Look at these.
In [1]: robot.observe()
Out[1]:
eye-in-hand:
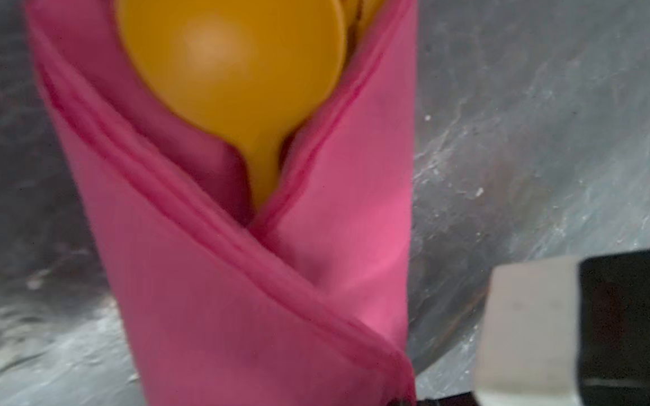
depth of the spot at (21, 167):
88 millimetres
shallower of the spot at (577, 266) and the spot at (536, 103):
the spot at (577, 266)
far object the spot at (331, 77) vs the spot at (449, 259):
the spot at (449, 259)
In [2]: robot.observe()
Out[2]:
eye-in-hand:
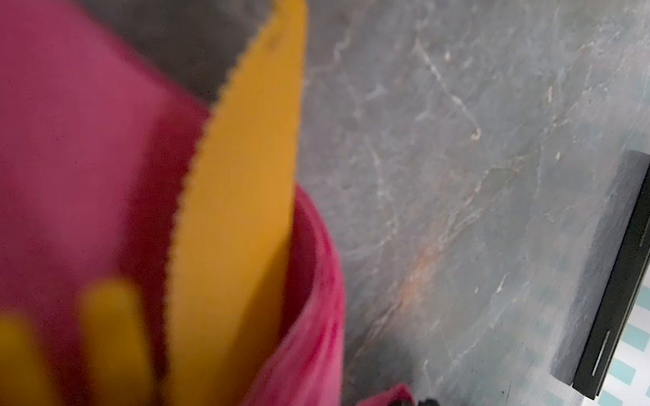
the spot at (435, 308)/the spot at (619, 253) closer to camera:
the spot at (435, 308)
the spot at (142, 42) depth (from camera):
39 millimetres
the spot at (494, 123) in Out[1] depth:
144 millimetres
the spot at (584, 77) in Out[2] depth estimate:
115 millimetres
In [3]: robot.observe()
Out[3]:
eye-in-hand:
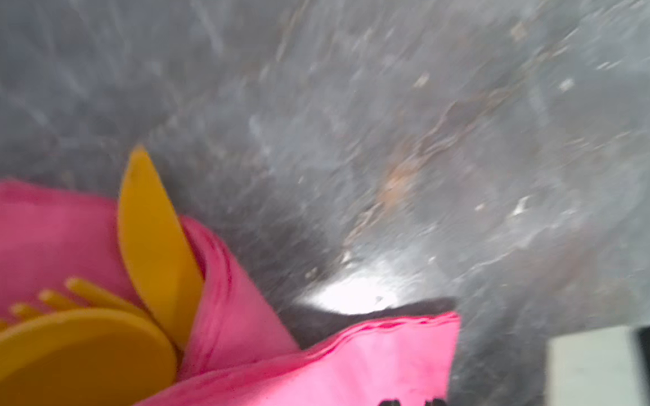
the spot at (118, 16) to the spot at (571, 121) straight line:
148 millimetres
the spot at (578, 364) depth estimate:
76 millimetres
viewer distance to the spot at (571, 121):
134 millimetres
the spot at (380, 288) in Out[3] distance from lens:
129 millimetres
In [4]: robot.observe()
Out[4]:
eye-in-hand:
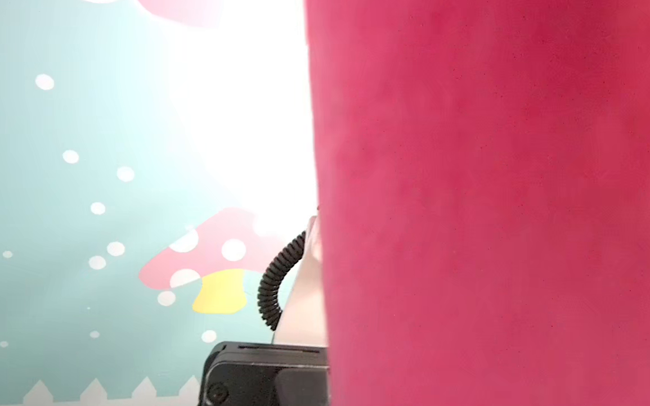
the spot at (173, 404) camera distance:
647 millimetres
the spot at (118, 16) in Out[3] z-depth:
99 millimetres
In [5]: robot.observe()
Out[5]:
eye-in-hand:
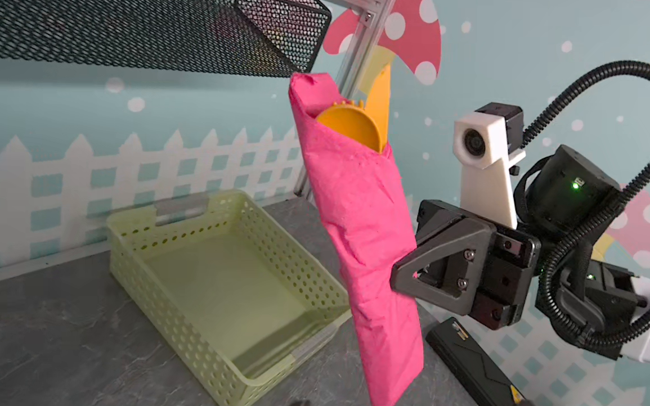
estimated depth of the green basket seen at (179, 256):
657 millimetres
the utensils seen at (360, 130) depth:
206 millimetres
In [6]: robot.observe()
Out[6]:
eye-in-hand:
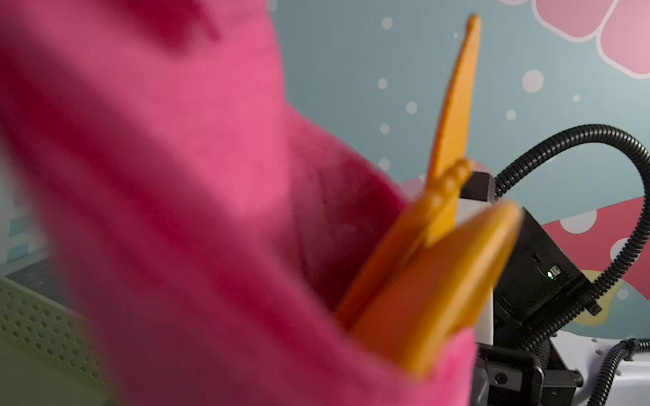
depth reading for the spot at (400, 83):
574 millimetres
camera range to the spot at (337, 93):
613 millimetres
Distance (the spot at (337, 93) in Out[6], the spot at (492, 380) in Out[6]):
508 millimetres
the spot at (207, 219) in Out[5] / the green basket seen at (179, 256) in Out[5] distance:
68 millimetres
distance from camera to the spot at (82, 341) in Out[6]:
524 millimetres
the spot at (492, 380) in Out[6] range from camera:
171 millimetres
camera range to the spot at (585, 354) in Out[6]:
268 millimetres
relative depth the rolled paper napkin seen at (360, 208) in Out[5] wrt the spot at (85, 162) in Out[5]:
-369 millimetres
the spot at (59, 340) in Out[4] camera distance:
593 millimetres
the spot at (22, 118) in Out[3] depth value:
100 millimetres
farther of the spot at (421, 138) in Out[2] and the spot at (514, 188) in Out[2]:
the spot at (514, 188) in Out[2]
